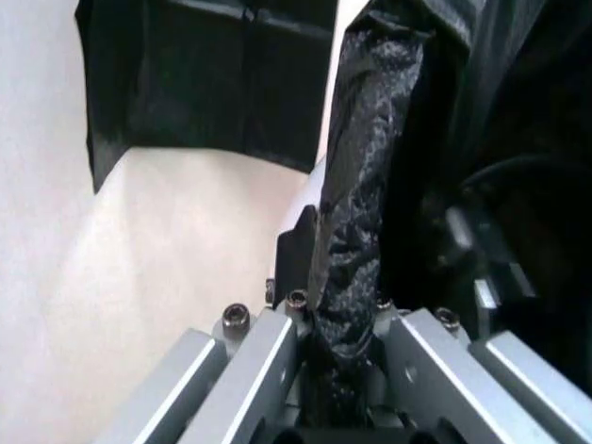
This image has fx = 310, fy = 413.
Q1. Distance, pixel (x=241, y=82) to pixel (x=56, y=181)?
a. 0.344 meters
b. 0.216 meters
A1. b

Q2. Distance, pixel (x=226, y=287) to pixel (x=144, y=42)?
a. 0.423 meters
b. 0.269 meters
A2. b

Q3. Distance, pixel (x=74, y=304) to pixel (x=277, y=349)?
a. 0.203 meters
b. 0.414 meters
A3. b

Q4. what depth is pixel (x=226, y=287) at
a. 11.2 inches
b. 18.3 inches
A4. b

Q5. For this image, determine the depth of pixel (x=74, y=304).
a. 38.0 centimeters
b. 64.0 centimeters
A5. a

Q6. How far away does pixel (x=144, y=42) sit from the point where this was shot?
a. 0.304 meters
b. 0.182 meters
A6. a

